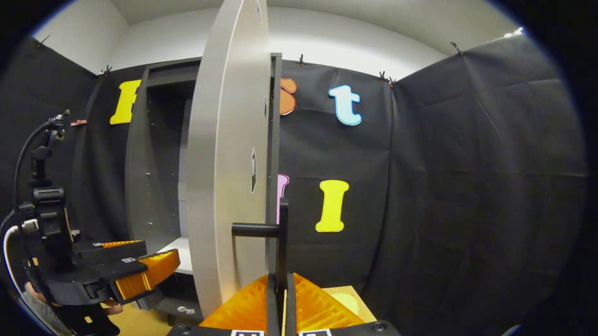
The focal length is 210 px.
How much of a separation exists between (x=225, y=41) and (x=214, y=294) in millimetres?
190

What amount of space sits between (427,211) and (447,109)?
0.532 m

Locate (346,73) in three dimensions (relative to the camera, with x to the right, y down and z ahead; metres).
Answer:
(0.284, -0.623, 1.061)

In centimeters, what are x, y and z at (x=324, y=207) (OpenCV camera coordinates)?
(12.7, 22.0, 98.6)

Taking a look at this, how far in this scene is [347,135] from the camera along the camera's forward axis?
40.54 inches

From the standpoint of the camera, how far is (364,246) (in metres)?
1.010

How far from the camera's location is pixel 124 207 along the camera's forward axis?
0.760m

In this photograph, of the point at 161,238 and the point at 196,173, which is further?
the point at 161,238

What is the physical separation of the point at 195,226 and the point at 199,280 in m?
0.042

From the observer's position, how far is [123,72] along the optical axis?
78.3 centimetres

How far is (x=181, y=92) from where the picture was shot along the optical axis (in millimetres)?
562

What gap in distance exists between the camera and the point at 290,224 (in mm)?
952

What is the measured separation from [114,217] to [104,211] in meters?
0.086

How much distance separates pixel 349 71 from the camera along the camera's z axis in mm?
1065

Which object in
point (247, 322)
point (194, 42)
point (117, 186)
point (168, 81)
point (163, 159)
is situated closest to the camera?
point (247, 322)

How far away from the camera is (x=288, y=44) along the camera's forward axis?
1.020 metres

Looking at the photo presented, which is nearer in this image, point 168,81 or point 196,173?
point 196,173

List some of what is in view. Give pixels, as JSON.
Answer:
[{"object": "door", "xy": [230, 137]}, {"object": "pale round coaster", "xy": [346, 300]}]
